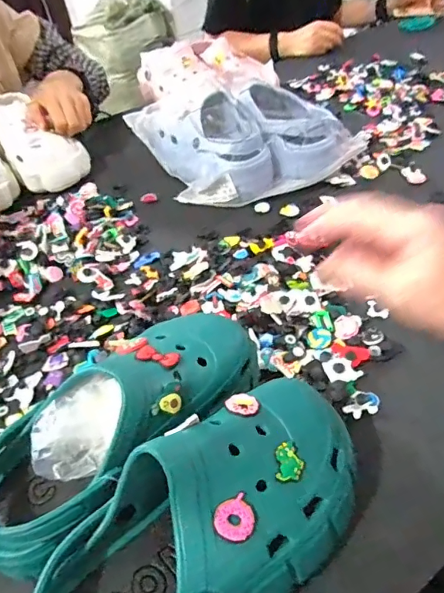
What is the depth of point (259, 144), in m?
0.703
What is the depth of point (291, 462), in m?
0.325
